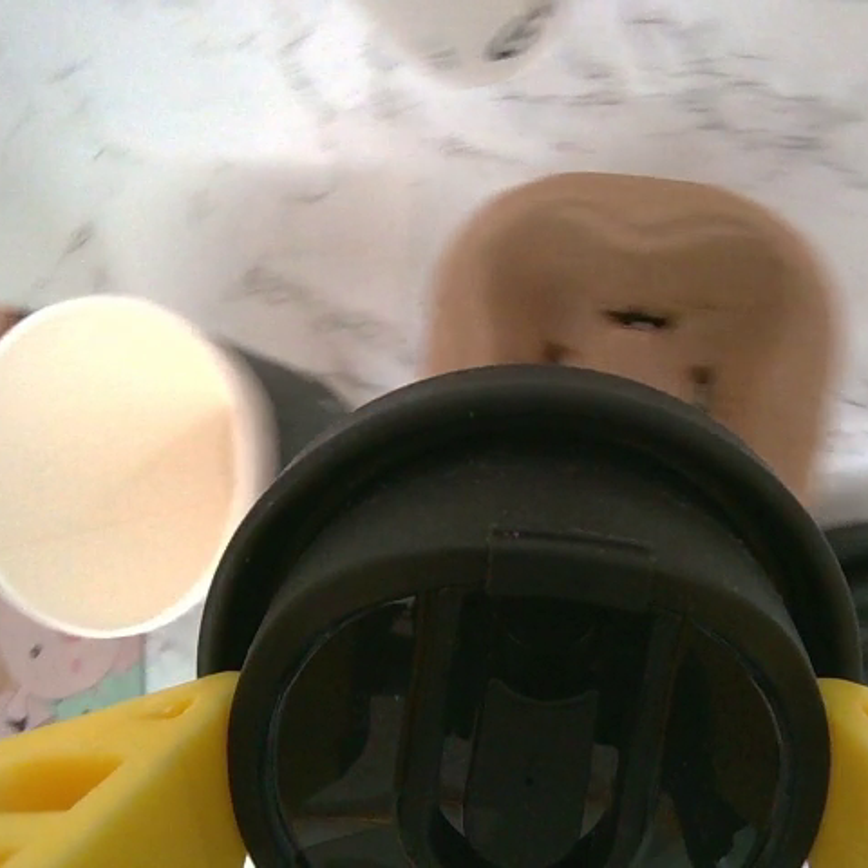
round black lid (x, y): [532, 599]
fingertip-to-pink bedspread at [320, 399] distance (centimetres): No pink bedspread in view
